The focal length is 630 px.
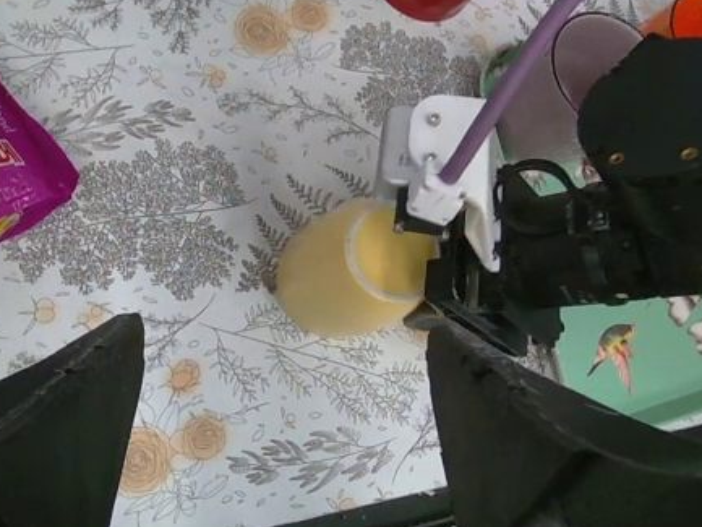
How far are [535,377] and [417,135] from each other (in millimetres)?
169

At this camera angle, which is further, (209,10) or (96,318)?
(209,10)

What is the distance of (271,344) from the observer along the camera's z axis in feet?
1.350

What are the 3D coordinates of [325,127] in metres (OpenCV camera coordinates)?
(-0.019, -0.098, 0.453)

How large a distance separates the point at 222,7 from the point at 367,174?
15.9 cm

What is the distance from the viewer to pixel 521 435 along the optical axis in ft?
0.299

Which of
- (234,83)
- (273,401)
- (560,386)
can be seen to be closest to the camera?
(560,386)

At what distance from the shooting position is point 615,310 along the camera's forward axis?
1.657 feet

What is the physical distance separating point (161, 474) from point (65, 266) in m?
0.139

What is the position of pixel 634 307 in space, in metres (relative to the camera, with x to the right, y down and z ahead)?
(0.219, 0.034, 0.512)

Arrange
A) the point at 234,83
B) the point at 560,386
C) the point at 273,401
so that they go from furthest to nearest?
the point at 234,83
the point at 273,401
the point at 560,386

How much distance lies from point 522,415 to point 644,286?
0.225 metres

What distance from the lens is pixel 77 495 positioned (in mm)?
100

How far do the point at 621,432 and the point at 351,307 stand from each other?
0.269m

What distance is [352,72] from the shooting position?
468mm

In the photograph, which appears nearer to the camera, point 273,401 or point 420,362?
point 273,401

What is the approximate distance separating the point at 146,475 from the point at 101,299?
11.0 centimetres

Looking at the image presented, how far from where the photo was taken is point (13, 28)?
38.7 centimetres

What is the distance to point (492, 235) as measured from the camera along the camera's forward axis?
28.3 centimetres

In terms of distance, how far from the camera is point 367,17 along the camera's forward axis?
1.578 ft

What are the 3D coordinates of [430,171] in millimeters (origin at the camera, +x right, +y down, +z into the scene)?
(31, -36, 251)

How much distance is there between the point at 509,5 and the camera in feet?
1.741
